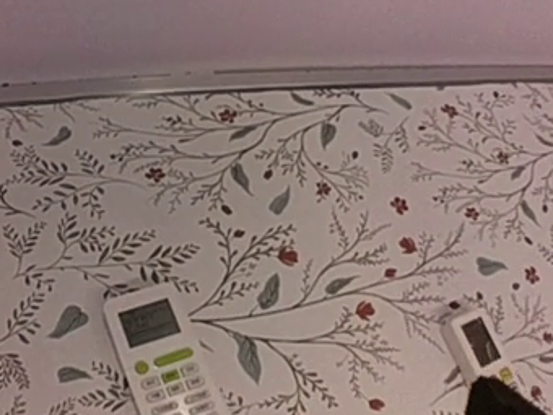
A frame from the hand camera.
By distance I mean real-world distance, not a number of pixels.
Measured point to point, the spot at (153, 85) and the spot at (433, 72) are 309mm apart.
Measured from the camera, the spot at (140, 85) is 499mm away.
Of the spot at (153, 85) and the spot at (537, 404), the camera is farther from the spot at (153, 85).
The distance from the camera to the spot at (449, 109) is 564mm.
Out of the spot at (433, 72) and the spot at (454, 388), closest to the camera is the spot at (454, 388).
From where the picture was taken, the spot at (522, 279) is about 470mm away.
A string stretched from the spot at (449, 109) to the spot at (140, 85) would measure 318mm.
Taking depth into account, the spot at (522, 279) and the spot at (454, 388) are 129mm apart.
